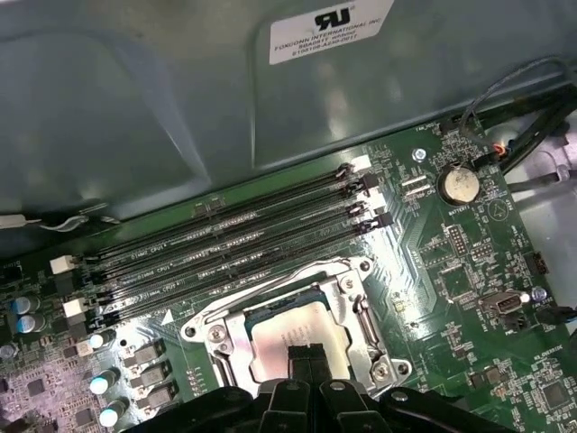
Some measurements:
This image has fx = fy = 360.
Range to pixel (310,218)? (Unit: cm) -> 18.6 cm
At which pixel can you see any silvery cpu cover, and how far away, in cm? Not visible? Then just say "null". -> (215,336), 17.2 cm
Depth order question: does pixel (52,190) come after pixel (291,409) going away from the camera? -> Yep
